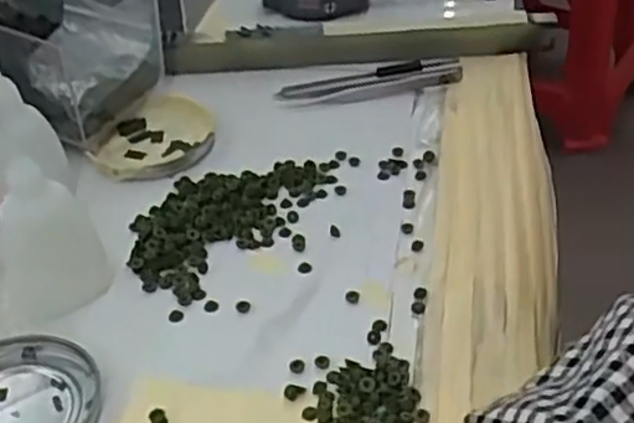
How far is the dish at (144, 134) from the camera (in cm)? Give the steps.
Edges: (115, 179), (199, 103)
Physical span ≈ 7.2 cm
Span in pixels = √((199 − 115)² + (179 − 103)²) = 113 px
Focal length ≈ 800 px
Depth = focal length × physical span ÷ span in pixels = 800 × 7.2 ÷ 113 = 51.0 cm
